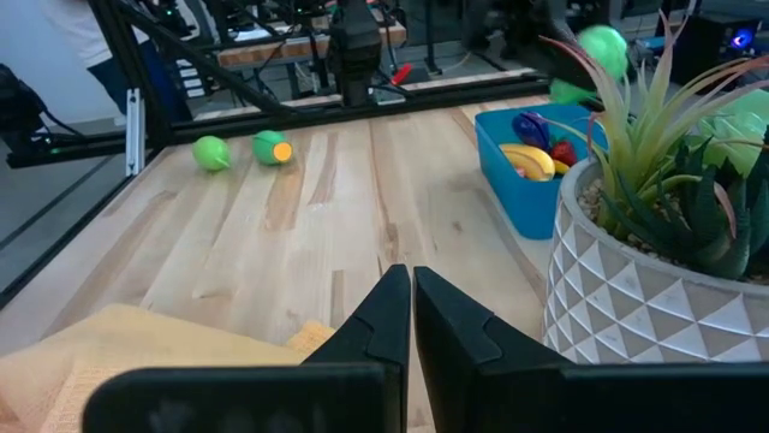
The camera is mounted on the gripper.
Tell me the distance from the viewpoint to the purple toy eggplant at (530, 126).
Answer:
about 45.7 cm
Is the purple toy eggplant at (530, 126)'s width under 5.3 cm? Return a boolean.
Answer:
true
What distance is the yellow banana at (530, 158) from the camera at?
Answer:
about 44.0 cm
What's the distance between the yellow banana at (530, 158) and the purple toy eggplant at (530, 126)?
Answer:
about 4.3 cm
